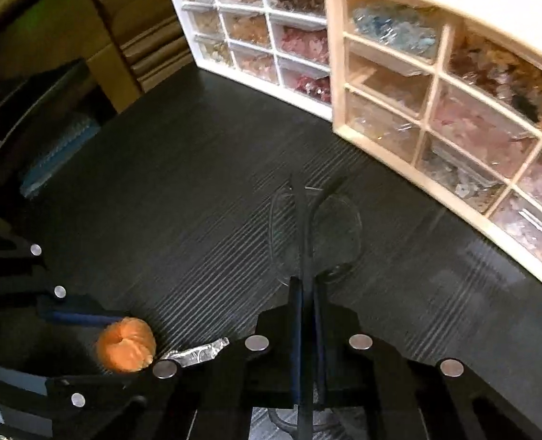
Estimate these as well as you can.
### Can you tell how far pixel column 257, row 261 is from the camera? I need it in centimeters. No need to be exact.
I'd estimate 17 centimeters.

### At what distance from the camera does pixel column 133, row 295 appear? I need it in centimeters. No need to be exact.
I'd estimate 17 centimeters.

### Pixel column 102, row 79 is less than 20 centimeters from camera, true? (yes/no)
no

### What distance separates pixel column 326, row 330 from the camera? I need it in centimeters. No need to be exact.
8 centimeters from the camera.

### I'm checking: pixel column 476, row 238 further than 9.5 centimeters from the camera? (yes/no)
yes

